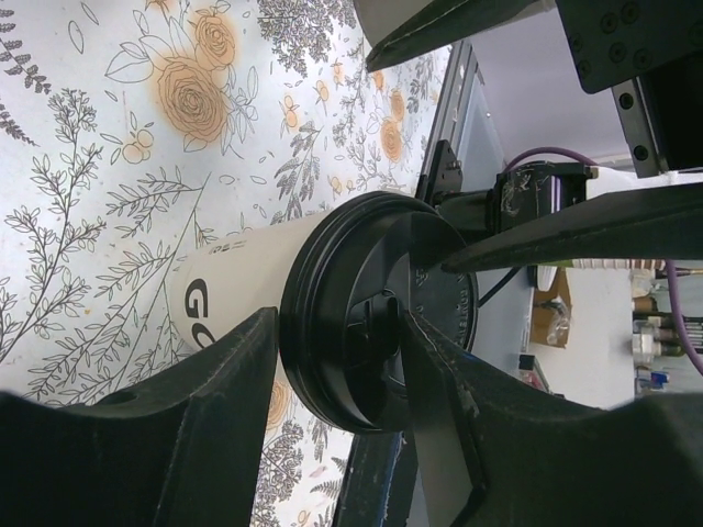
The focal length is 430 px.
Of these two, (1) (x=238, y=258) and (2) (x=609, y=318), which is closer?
(1) (x=238, y=258)

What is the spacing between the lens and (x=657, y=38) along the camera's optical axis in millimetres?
132

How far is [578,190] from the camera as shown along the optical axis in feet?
1.254

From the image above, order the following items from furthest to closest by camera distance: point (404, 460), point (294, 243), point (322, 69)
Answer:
point (404, 460), point (322, 69), point (294, 243)

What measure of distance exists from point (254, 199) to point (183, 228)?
53mm

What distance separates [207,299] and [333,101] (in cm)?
20.5

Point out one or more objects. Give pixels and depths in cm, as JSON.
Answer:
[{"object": "black lid", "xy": [375, 312], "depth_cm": 14.0}]

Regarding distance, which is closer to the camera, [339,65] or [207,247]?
[207,247]

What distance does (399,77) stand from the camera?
422mm

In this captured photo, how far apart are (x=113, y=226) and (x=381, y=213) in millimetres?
119

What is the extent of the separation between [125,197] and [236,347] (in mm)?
123

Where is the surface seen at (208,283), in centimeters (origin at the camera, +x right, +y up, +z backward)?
(-5.9, -0.7, -18.8)

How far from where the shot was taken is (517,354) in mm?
810

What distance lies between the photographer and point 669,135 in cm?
15.3

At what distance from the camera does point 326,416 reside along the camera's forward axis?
14.0 cm

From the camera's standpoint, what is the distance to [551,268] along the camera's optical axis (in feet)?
2.862

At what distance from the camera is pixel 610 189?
0.373 m

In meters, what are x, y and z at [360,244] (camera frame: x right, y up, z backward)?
(0.006, 0.008, -0.140)
